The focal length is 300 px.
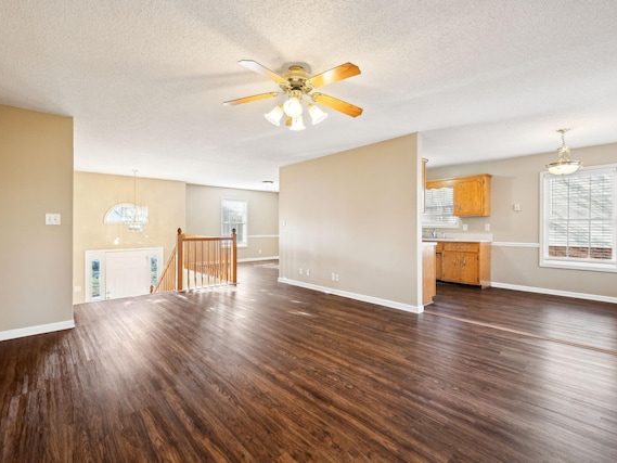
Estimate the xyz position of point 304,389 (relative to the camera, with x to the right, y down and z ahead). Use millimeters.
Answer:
(-34, 1172, 2256)

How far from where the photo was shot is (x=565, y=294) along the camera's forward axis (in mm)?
5202

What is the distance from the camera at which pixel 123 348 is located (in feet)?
9.82

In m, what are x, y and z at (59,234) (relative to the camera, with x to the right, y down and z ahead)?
(-2.92, 0.04, 3.53)

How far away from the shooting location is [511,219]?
582cm

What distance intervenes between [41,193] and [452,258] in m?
6.55

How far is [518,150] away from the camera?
5.19 metres

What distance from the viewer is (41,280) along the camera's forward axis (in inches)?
135

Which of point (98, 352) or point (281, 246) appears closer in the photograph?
point (98, 352)

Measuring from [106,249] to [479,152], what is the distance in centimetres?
854

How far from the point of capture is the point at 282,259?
6643mm

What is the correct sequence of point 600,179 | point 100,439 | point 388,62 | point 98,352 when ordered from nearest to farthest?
point 100,439, point 388,62, point 98,352, point 600,179

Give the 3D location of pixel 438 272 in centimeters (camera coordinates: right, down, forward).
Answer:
(271, 86, 639)

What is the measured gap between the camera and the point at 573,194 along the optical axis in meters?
5.22

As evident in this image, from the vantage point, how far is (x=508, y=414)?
196 cm

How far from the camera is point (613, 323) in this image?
3.77 metres

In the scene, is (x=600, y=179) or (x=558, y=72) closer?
(x=558, y=72)

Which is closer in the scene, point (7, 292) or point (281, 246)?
point (7, 292)

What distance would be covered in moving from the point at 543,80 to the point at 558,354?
2517 millimetres

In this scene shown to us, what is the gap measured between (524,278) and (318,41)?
18.7 feet

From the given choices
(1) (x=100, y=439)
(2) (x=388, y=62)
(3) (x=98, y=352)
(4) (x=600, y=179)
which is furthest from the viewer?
(4) (x=600, y=179)

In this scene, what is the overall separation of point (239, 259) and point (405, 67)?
28.0 feet

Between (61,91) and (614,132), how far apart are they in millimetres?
6745
